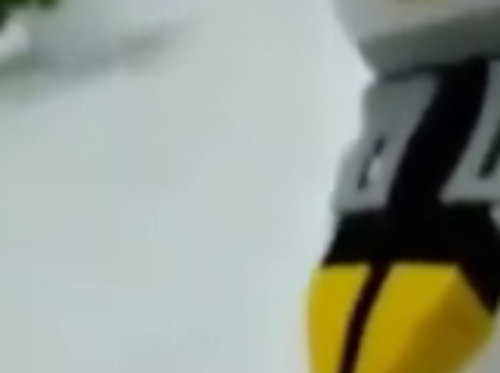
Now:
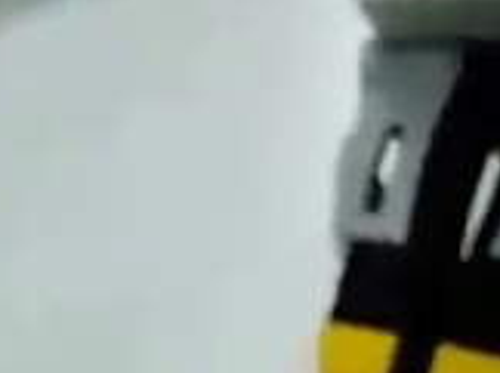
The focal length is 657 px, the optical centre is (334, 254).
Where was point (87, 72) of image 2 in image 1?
[155, 147]
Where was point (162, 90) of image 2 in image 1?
[225, 169]
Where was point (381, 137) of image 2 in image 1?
moved
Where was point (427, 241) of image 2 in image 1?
moved
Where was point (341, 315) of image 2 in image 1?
moved
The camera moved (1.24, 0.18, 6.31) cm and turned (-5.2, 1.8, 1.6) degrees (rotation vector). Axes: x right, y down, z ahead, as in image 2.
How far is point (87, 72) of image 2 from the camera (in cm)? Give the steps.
Match in image 1: (155, 147)
Lens distortion: too large to triangulate
Estimated depth ≈ 42.3 cm
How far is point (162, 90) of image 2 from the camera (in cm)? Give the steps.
Match in image 1: (225, 169)
Lens distortion: too large to triangulate
Estimated depth ≈ 38.3 cm
